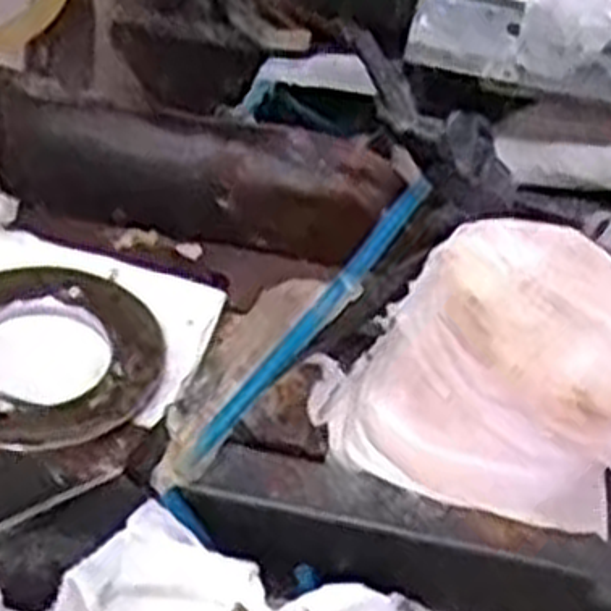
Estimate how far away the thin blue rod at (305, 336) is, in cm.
39.5
